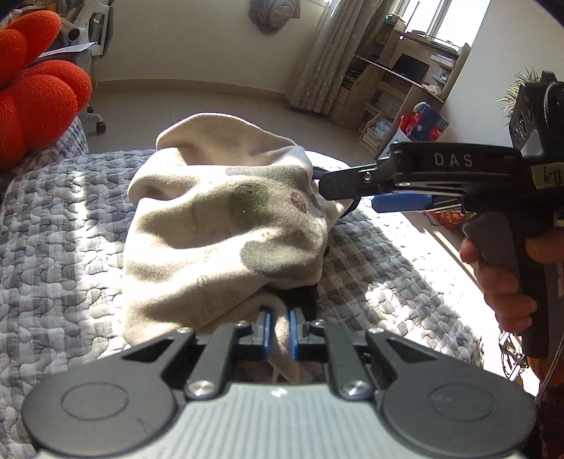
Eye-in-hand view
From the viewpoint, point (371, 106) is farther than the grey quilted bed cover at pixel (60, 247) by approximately 69.7 in.
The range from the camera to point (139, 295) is 5.1 in.
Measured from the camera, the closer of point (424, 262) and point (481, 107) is point (424, 262).
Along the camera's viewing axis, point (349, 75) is 74.8 in out.
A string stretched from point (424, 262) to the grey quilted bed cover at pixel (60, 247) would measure 18.6 in.
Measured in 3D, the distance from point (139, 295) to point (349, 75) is 96.8 in.
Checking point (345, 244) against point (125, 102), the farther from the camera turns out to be point (125, 102).
